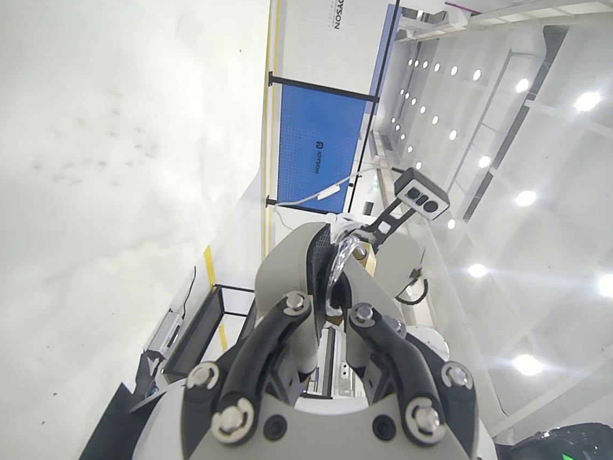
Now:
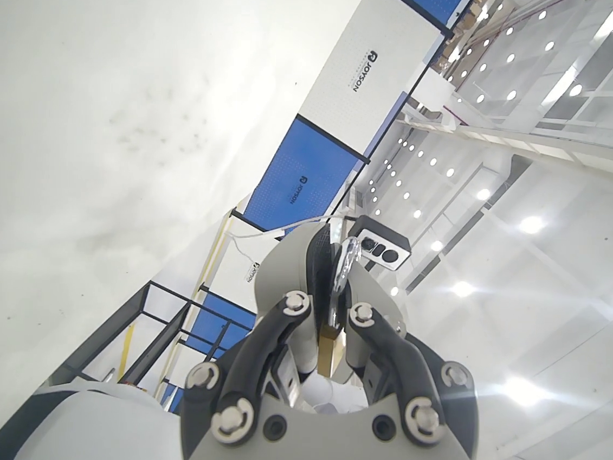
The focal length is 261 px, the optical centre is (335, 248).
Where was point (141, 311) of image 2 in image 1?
[224, 312]
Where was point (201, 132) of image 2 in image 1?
[143, 141]
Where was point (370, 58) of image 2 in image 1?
out of view
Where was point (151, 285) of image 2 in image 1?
[221, 288]
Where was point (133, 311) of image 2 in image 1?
[216, 313]
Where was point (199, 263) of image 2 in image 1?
[256, 257]
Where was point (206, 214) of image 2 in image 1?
[209, 213]
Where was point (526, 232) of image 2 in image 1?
[583, 111]
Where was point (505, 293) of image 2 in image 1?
[576, 187]
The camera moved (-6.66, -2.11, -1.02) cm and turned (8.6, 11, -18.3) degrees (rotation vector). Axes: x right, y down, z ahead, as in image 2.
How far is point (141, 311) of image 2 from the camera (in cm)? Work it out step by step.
In image 1: (224, 312)
Lens distortion: too large to triangulate
Depth ≈ 220.4 cm
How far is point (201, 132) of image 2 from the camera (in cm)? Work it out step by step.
In image 1: (143, 141)
Lens distortion: too large to triangulate
Depth ≈ 22.1 cm
